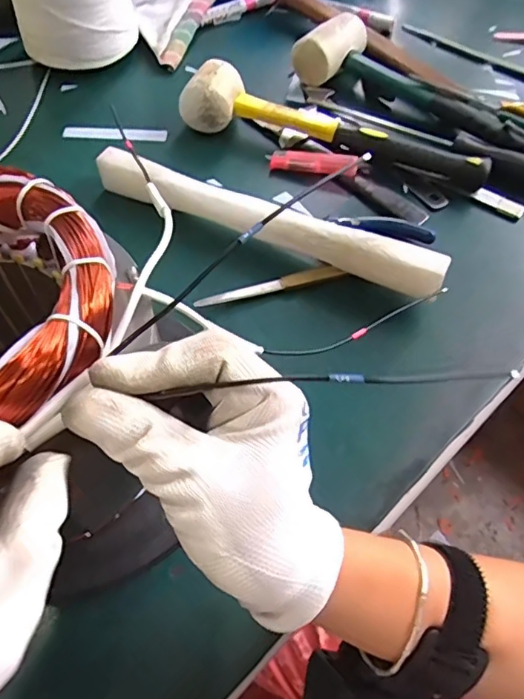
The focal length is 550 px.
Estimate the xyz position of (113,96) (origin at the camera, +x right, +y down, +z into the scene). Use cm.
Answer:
(-15.4, -26.2, 57.0)

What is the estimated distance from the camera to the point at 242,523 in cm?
20.5

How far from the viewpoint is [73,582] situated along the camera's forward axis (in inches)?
12.13

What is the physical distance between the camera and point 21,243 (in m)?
0.265

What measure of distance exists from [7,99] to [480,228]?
0.478 metres

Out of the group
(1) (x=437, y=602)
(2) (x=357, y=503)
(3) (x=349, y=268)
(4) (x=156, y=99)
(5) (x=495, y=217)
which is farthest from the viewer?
(4) (x=156, y=99)

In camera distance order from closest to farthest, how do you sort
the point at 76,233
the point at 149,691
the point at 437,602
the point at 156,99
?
the point at 76,233
the point at 437,602
the point at 149,691
the point at 156,99

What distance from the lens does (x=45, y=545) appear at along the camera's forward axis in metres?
0.179

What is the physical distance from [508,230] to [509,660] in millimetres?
350

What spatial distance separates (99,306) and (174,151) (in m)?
0.361

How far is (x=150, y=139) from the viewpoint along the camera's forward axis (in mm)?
532

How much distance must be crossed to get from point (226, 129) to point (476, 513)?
91.8cm

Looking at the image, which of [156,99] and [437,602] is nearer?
[437,602]

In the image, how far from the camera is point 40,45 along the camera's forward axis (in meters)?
0.561

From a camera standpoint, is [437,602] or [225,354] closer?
[225,354]

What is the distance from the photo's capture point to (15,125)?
1.776ft

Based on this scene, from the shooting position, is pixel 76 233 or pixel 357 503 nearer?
pixel 76 233

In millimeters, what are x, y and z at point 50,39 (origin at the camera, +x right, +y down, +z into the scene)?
(-211, -308, 550)

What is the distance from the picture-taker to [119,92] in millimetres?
575

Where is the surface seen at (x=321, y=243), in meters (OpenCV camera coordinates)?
(0.046, -0.081, 0.423)

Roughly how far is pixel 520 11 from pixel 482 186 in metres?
0.398

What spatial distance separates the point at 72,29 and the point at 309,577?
1.826ft

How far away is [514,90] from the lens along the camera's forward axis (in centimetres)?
59.2
